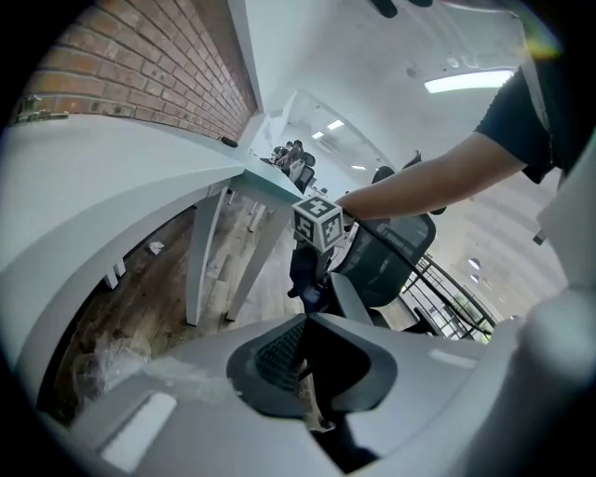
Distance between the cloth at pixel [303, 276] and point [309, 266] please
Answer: approx. 2.6 cm
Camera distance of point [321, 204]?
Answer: approx. 24.0 cm
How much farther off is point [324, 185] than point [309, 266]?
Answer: approx. 472.0 cm
